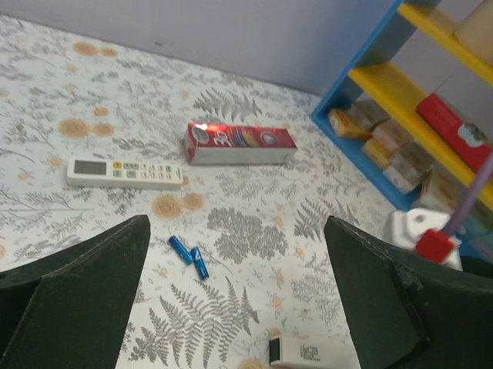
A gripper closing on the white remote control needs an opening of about 1.4 inches.
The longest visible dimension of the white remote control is 5.8 inches.
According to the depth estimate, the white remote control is 15.2 inches from the camera.
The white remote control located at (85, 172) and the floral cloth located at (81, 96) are 6.6 inches apart.
